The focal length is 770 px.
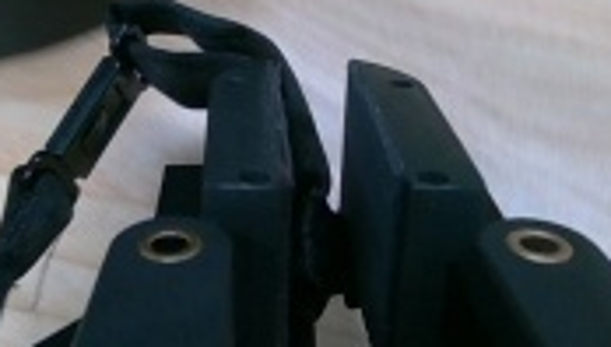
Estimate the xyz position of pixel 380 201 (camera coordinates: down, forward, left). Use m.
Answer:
(0.003, 0.085, -0.008)

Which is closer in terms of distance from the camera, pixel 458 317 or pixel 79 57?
pixel 458 317

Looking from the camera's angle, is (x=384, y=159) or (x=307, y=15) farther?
(x=307, y=15)

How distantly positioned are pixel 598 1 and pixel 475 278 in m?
0.09

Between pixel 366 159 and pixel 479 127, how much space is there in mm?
49

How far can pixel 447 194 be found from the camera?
0.253ft

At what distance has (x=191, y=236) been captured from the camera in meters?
0.07

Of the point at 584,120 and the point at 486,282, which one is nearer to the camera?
the point at 486,282

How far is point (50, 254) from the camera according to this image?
121mm

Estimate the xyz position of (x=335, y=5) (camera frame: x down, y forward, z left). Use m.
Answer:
(-0.032, 0.144, -0.006)

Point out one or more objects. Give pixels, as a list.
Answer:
- thin black strap [208, 57]

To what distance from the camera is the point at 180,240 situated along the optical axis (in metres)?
0.07

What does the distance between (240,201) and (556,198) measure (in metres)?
0.07

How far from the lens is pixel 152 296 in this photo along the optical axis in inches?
2.56

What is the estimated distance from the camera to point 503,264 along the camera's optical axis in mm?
71

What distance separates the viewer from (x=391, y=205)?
8.0 centimetres

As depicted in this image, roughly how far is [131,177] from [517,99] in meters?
0.07

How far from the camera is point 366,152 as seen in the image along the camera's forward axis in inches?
3.61
